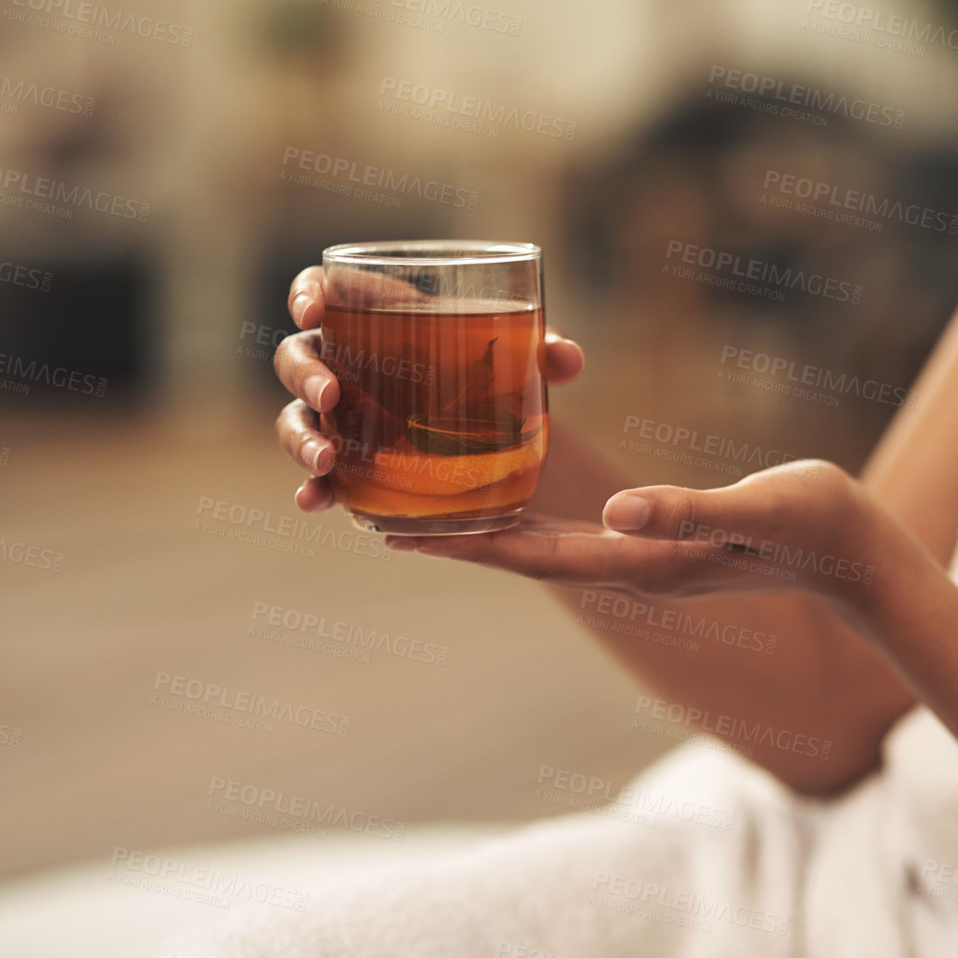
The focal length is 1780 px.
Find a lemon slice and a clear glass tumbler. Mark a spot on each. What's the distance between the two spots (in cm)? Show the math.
Lemon slice: pixel (450, 469), depth ~ 57.8 cm
Clear glass tumbler: pixel (437, 383), depth ~ 57.3 cm
Gap in the image plane ~ 2.8 cm
Depth gap = 57.8 - 57.3 = 0.5 cm
Straight-line distance = sqrt(gap in the image plane**2 + depth gap**2) = sqrt(2.8**2 + 0.5**2) = 2.8 cm
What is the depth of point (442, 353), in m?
0.573
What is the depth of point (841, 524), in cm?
58.9
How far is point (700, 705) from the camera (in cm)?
72.9
